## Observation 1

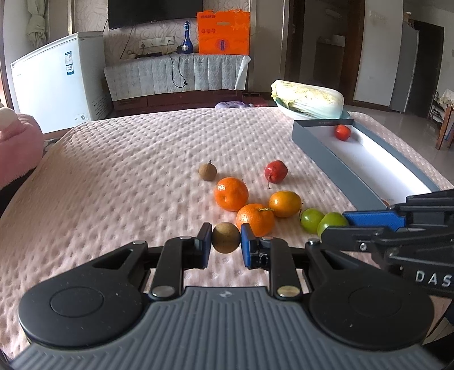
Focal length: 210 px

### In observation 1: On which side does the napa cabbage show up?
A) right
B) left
A

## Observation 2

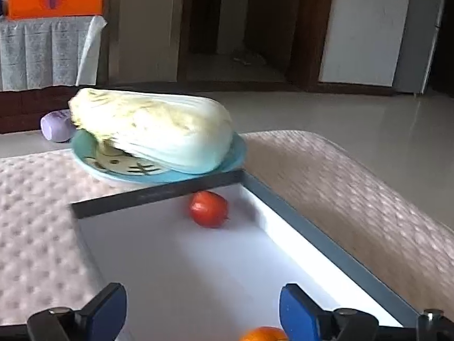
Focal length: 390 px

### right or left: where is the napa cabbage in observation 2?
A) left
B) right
A

